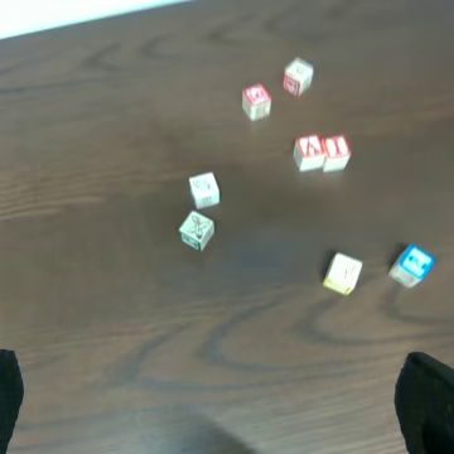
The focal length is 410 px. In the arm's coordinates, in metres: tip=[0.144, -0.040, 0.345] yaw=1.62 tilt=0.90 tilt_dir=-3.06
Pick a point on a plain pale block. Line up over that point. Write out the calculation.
Plain pale block: pixel (197, 227)
Going straight down, the gripper lands at: (214, 411)
Error right in the picture ≈ -0.020 m
Error up in the picture ≈ 0.193 m
Picture right, in the arm's axes = (cos(yaw), sin(yaw)) = (cos(1.62), sin(1.62)) = (-0.049, 0.999)
Picture up, in the arm's axes = (-sin(yaw), cos(yaw)) = (-0.999, -0.049)
Move = error right × picture right + error up × picture up = -0.020 × (-0.049, 0.999) + 0.193 × (-0.999, -0.049) = (-0.192, -0.029) m
New position = tip + move = (0.144, -0.040) + (-0.192, -0.029) = (-0.048, -0.069) m
Distance to move = √((-0.192)² + (-0.029)²) = 0.194 m
Lined up before moving (within 0.02 m)? 0.194 ≥ 0.02, so no
